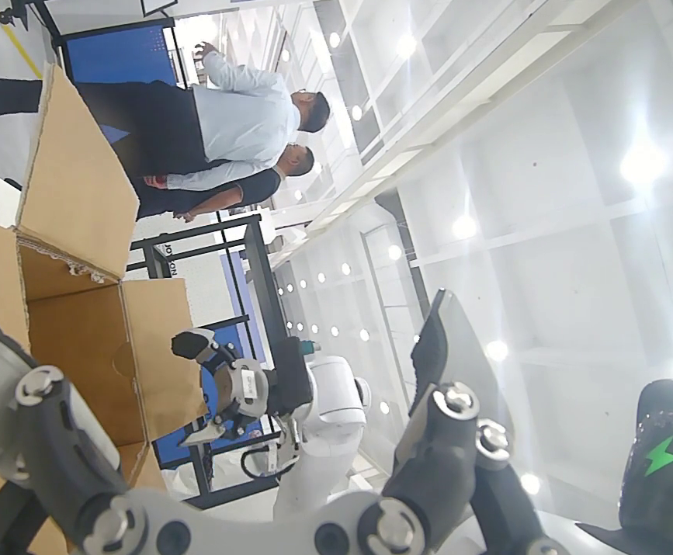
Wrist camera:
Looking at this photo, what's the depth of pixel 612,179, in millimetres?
Estimated at 3489 mm.

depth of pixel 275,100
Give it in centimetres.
Close to 161.1 cm.

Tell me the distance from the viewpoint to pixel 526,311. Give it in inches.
Around 182.3 in.

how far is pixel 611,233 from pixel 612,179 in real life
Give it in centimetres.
I'd say 46.4 cm.

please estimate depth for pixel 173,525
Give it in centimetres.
5.8 cm from the camera.

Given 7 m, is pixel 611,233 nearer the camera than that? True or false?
True

